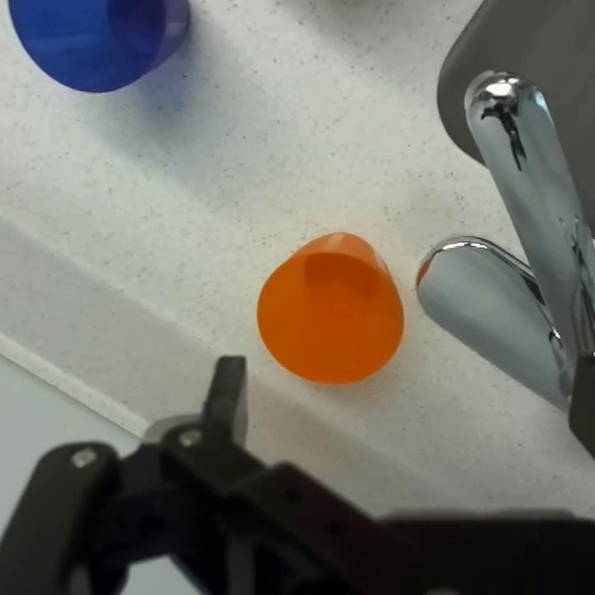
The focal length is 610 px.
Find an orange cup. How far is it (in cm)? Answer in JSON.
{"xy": [331, 317], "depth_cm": 37.6}
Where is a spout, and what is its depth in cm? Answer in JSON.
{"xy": [540, 190], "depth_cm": 22.2}
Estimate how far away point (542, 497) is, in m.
0.434
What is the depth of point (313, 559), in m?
0.080
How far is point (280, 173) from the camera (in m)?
0.377
